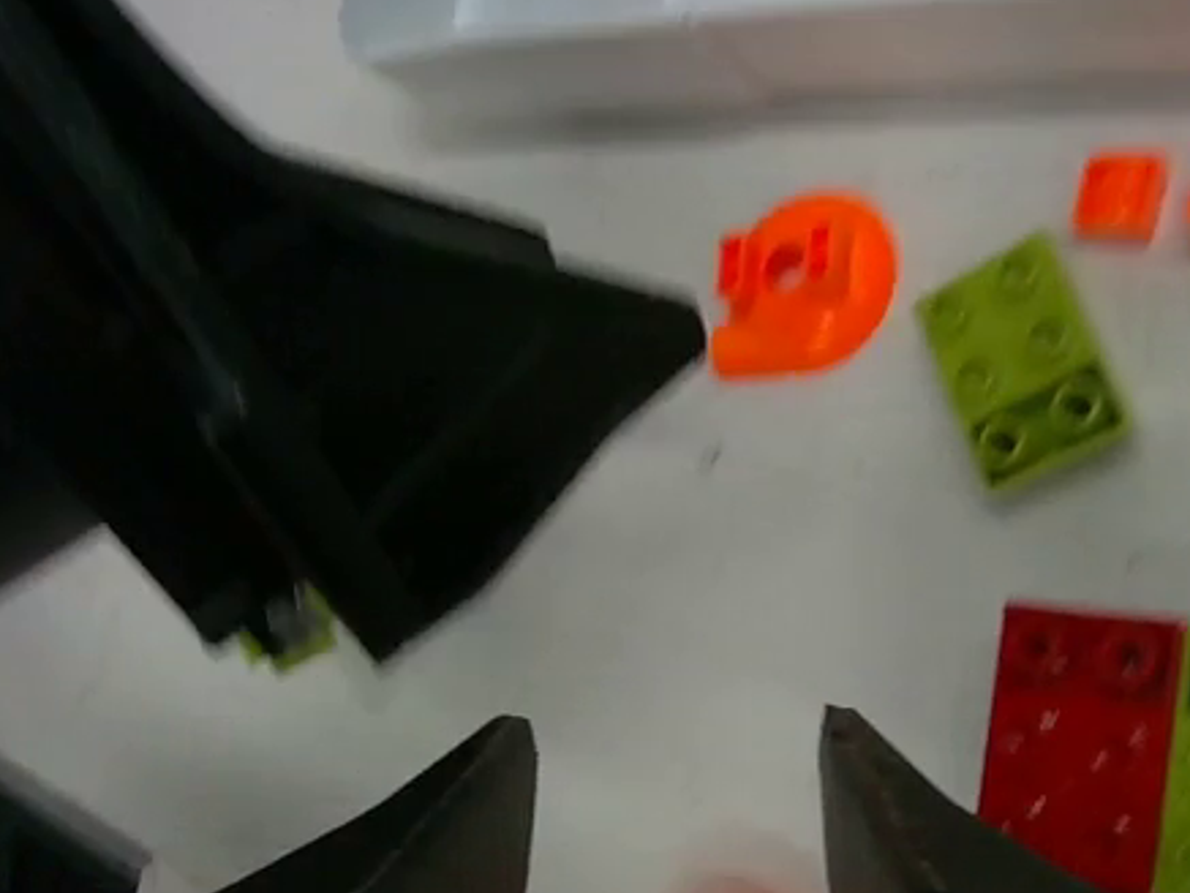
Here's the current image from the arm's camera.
Input: Where would you grab the lime green brick at 1038,404, its left or right side, to pull it out toward the nearest side edge of the image?
Output: right
Input: If the lime green brick at 1038,404 were pushed directly toward the centre of the photo, which way would it move in the image, left or right?
Output: left
